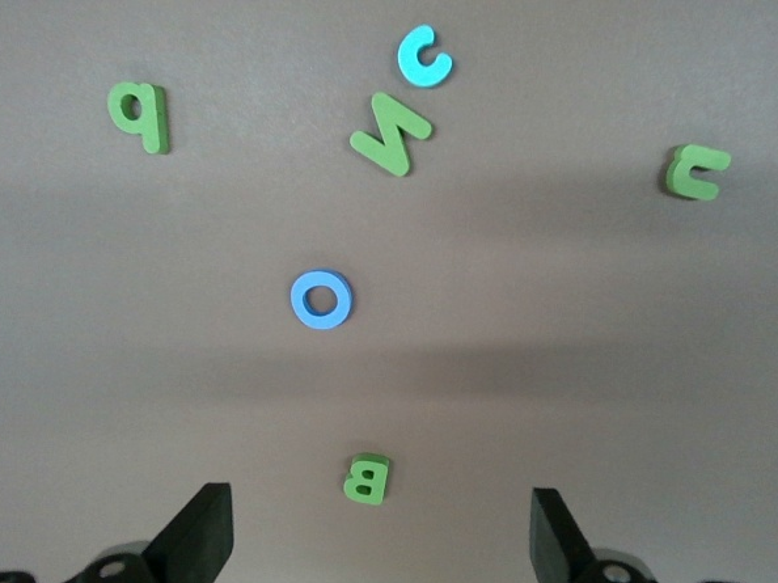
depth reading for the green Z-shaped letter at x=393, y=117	24.3 cm
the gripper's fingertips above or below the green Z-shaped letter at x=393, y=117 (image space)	below
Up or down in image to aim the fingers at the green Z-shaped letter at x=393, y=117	up
